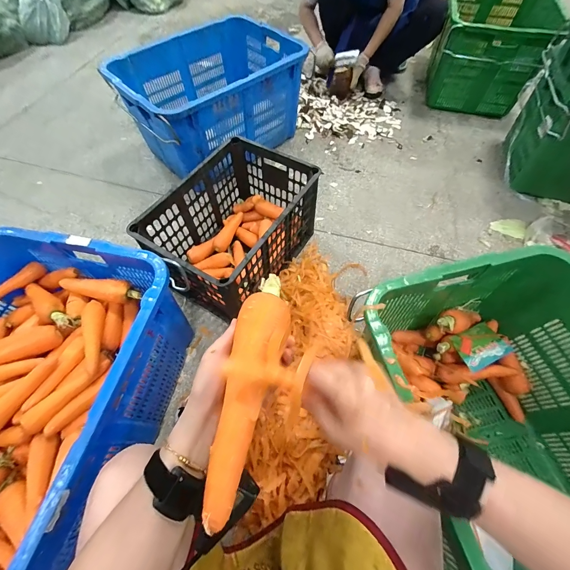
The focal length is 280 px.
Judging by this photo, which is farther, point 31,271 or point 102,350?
point 31,271

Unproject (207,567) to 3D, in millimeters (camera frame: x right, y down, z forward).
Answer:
(-93, 339, 343)

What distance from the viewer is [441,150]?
1362 mm

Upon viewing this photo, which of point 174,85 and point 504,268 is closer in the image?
point 504,268

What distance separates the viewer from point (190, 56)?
1236 mm

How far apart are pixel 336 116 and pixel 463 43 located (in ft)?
1.951

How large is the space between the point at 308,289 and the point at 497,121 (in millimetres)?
1386

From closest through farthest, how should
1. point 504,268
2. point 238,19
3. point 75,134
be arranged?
point 504,268, point 238,19, point 75,134

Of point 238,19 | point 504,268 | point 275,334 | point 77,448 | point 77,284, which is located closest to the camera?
point 275,334

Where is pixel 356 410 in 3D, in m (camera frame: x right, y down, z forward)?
(0.060, 0.106, 0.240)

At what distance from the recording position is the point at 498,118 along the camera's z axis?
143.5cm

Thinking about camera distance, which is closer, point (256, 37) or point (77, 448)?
point (77, 448)

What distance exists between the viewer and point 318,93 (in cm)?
151.9

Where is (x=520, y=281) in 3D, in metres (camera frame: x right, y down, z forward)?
(0.568, -0.010, 0.686)

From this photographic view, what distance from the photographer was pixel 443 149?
1.360m

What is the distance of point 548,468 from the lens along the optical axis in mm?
725

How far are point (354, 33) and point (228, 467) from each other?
1.939 metres

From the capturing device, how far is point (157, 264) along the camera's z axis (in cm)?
60.4

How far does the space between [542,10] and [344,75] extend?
108.2 centimetres

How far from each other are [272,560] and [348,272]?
2.596ft

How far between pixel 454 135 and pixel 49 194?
6.431ft

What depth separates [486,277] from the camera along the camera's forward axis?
0.647m

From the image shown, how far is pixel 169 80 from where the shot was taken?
1230mm
